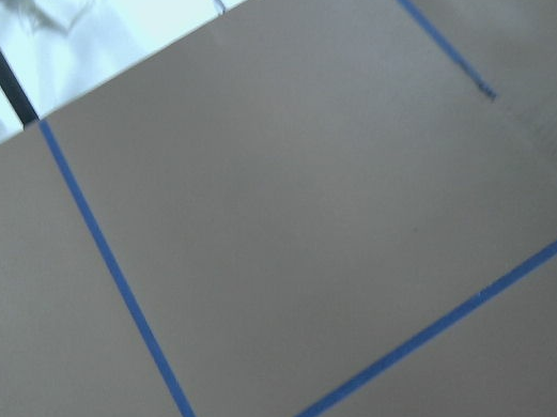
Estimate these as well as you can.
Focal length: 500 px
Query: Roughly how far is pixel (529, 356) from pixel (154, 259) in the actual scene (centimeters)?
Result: About 34.0 cm apart.
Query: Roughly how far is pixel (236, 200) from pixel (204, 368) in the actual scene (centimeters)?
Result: About 15.9 cm apart.
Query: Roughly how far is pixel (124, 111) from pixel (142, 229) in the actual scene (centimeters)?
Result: About 13.6 cm apart.
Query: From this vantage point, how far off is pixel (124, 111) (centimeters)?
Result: It's about 52.8 cm away.
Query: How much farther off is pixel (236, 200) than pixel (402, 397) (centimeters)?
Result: Pixel (236, 200) sits 7.3 cm further back.
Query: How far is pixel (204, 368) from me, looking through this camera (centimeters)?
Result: It's roughly 43.0 cm from the lens.
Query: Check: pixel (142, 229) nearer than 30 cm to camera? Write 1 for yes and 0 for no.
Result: 0
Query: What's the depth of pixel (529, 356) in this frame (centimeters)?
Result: Its depth is about 41.4 cm.
